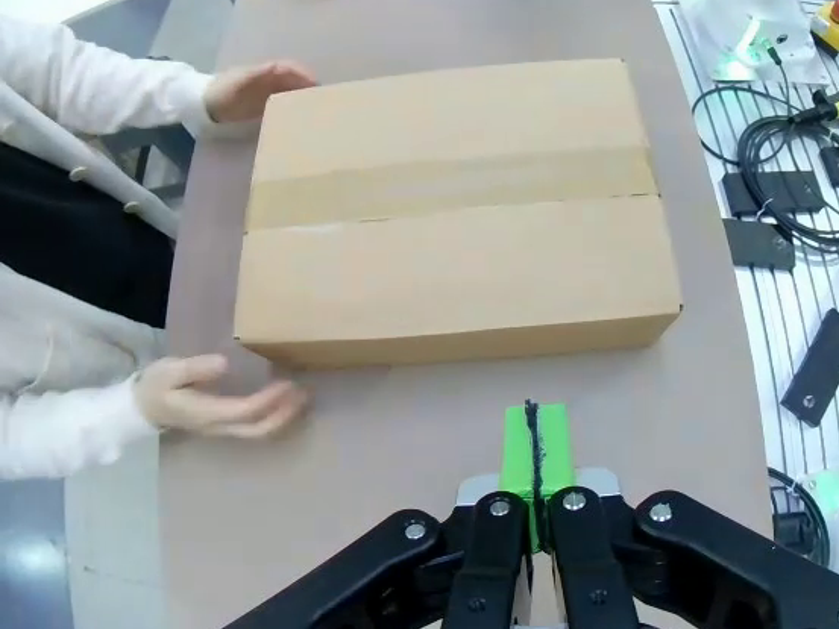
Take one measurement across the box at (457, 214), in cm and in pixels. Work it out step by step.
Real size ≈ 34.5 cm
Edge pixels: (246, 231), (659, 199)
Size in pixels = √((659 - 246)² + (231 - 199)²) = 414 px
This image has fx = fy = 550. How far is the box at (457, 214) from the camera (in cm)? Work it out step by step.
Distance = focal length × real size / size in pixels = 550 × 34.5 / 414 = 45.8 cm
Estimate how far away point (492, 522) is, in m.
0.098
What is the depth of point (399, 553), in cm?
9.3
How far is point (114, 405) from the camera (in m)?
0.397
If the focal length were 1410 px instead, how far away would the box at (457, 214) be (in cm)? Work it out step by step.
Distance = focal length × real size / size in pixels = 1410 × 34.5 / 414 = 117.5 cm
